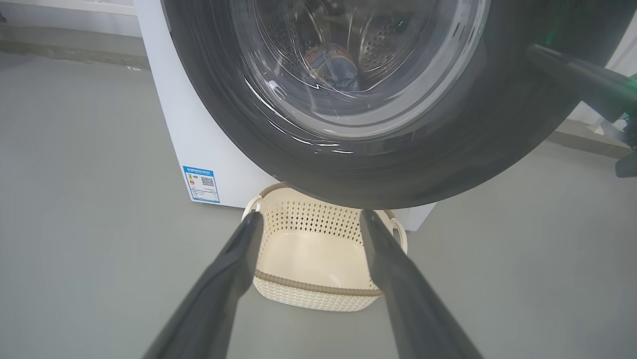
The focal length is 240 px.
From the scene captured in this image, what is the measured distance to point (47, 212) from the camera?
53.0cm

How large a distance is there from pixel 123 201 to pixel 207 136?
326 millimetres

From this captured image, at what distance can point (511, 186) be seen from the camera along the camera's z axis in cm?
86.5

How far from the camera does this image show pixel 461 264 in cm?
59.1

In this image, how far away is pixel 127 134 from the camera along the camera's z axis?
765 mm

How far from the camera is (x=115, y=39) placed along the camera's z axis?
1.050 metres

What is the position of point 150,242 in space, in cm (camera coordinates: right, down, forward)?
(-37.0, 14.7, 52.7)

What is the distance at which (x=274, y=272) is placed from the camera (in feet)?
1.708

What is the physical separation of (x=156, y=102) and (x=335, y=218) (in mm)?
815

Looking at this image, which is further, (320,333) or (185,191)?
(185,191)

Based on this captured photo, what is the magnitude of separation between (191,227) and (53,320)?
274 millimetres

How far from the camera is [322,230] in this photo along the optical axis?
605mm

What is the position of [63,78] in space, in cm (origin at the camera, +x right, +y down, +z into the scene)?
(-101.6, -38.6, 90.8)

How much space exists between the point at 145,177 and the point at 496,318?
0.914 m

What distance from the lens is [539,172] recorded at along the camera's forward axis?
0.971m

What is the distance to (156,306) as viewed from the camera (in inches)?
17.21

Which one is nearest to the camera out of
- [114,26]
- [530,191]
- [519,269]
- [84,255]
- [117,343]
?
[117,343]

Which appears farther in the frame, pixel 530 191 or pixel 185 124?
pixel 530 191

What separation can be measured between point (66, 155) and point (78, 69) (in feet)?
1.920

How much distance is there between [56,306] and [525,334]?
2.974 feet

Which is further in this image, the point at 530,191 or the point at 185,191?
the point at 530,191

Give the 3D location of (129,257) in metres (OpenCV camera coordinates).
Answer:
(-0.396, 0.171, 0.496)

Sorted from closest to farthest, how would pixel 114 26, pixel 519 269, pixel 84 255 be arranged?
1. pixel 84 255
2. pixel 519 269
3. pixel 114 26
